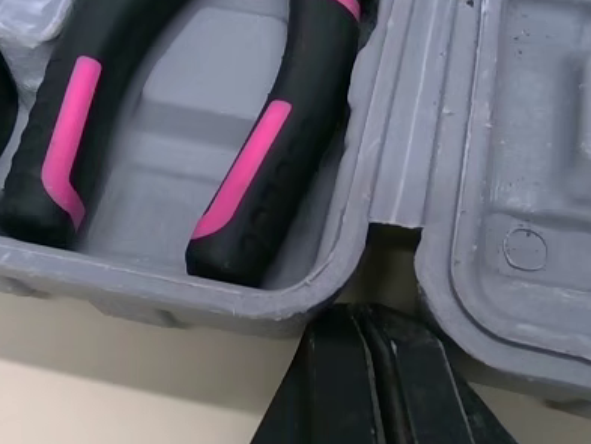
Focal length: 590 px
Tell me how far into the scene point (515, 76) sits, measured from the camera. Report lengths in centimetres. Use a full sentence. The depth of point (515, 76) is 11.7 centimetres.
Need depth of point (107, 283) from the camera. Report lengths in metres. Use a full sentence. In this image, the depth of point (107, 283) is roughly 0.081 metres.
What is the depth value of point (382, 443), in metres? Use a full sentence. Point (382, 443) appears at a camera distance of 0.061 metres.
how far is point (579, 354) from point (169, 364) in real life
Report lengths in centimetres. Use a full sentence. The estimated distance from point (579, 354) to point (169, 364) is 6.3 centimetres.
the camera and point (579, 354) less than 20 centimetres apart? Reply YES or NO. YES.
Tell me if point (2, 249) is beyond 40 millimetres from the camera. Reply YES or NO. YES.
